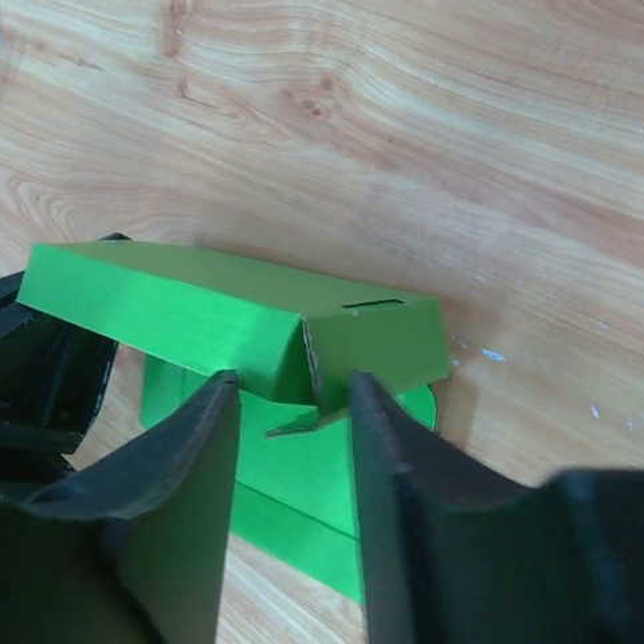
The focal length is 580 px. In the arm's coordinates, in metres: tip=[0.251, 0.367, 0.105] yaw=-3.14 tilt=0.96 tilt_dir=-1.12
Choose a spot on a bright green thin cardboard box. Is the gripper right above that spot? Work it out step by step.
Bright green thin cardboard box: pixel (213, 309)
Going straight down, the gripper lands at: (270, 388)
Gap right in the image: about -0.018 m
Gap up in the image: about 0.020 m
Image right, in the arm's axes = (cos(yaw), sin(yaw)) = (cos(-3.14), sin(-3.14)) = (-1.000, -0.002)
Image up, in the arm's axes = (-sin(yaw), cos(yaw)) = (0.002, -1.000)
Move = gap right * image right + gap up * image up = -0.018 * (-1.000, -0.002) + 0.020 * (0.002, -1.000) = (0.018, -0.020) m
Goal = tip + move = (0.251, 0.367) + (0.018, -0.020) = (0.269, 0.347) m
Length of the move = sqrt(0.018^2 + (-0.020)^2) = 0.027 m
Lined up (within 0.02 m)? 0.027 >= 0.02, so no
